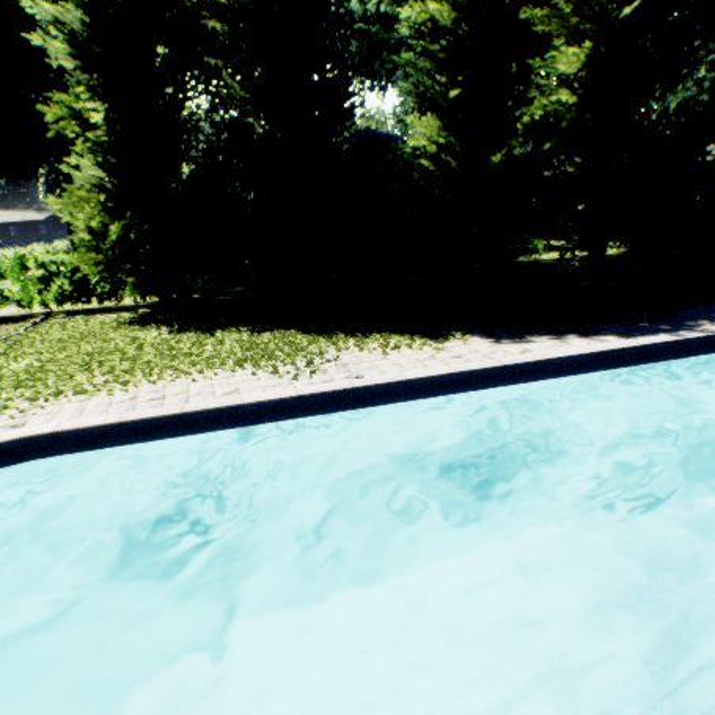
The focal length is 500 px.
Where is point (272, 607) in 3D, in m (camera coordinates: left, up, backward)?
(1.23, -3.58, -6.96)

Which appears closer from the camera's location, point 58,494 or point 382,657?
point 382,657

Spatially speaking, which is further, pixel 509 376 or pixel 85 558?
pixel 509 376

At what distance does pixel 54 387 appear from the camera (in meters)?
8.00

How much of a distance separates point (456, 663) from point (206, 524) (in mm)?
3874

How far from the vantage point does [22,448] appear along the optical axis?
6192mm

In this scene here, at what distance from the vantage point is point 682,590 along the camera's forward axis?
22.8ft

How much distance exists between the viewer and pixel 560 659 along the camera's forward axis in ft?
19.8

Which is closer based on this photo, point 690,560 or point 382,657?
point 382,657

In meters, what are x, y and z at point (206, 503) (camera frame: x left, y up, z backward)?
(2.29, -2.21, -7.28)

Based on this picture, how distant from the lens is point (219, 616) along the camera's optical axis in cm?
683

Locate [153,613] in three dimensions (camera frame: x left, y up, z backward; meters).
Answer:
(3.00, -3.76, -6.94)

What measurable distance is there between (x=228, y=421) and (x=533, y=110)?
15.9 metres

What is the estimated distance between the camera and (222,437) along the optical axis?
279 inches

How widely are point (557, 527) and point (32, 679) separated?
7849mm

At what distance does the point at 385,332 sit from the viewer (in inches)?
415

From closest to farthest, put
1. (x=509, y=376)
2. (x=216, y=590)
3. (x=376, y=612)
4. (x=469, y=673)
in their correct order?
(x=469, y=673) < (x=376, y=612) < (x=216, y=590) < (x=509, y=376)

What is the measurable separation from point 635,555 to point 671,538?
75cm

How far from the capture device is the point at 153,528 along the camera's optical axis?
7102mm

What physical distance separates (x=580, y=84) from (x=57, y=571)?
1748cm

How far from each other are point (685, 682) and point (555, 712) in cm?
148

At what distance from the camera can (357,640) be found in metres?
6.37

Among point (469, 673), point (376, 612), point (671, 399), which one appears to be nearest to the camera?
point (469, 673)
